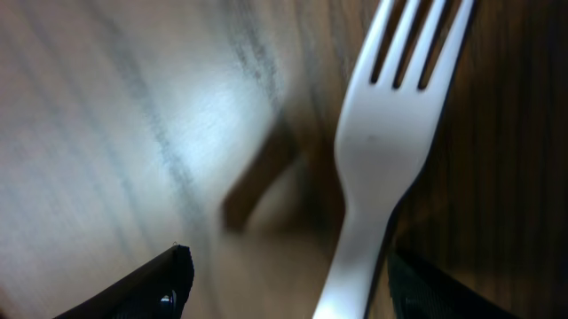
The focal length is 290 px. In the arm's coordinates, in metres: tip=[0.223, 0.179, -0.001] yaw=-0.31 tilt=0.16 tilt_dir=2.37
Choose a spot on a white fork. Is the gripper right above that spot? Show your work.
White fork: pixel (389, 115)
Going straight down, the gripper lands at: (289, 236)
Gap right in the image: about 0.029 m
Gap up in the image: about 0.048 m
Image right, in the arm's axes = (cos(yaw), sin(yaw)) = (cos(-0.31), sin(-0.31)) = (0.952, -0.305)
Image up, in the arm's axes = (-sin(yaw), cos(yaw)) = (0.305, 0.952)
Move = gap right * image right + gap up * image up = 0.029 * (0.952, -0.305) + 0.048 * (0.305, 0.952) = (0.042, 0.037) m
Goal = tip + move = (0.223, 0.179) + (0.042, 0.037) = (0.265, 0.216) m
Length of the move = sqrt(0.042^2 + 0.037^2) = 0.056 m
Lined up (within 0.02 m)? 0.056 >= 0.02, so no
